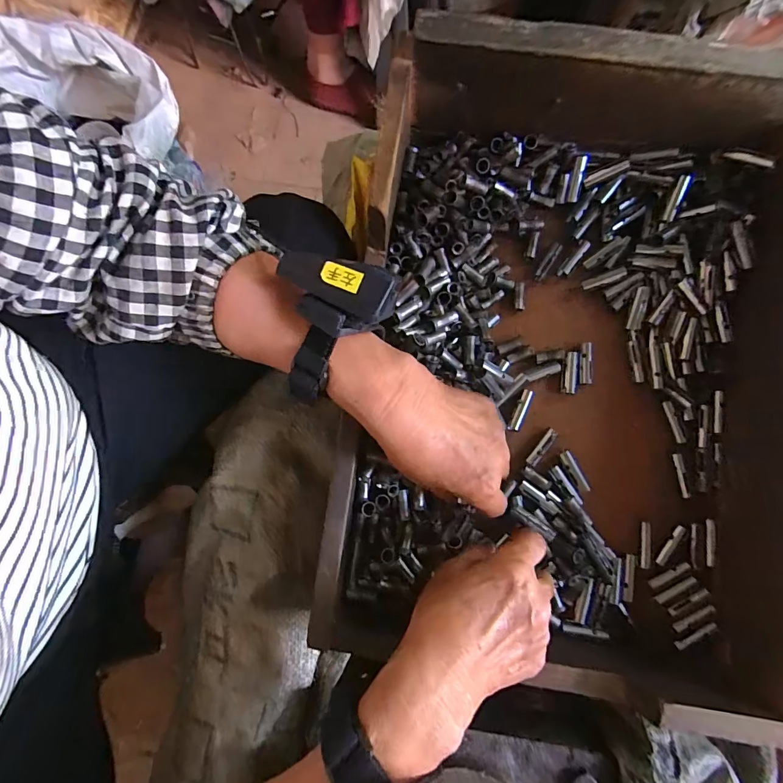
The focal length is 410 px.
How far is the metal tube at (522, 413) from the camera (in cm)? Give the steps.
Edge pixels: (529, 389), (511, 431)
Real span ≈ 3.9 cm
Span in the image = sqrt((529 - 511)^2 + (431 - 389)^2) = 46 px
Depth = focal length * real span / span in the image = 410 * 3.9 / 46 = 34.8 cm
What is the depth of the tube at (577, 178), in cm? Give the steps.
Edge pixels: (583, 154), (569, 203)
Real span ≈ 4.6 cm
Span in the image = sqrt((583 - 569)^2 + (203 - 154)^2) = 51 px
Depth = focal length * real span / span in the image = 410 * 4.6 / 51 = 37.0 cm
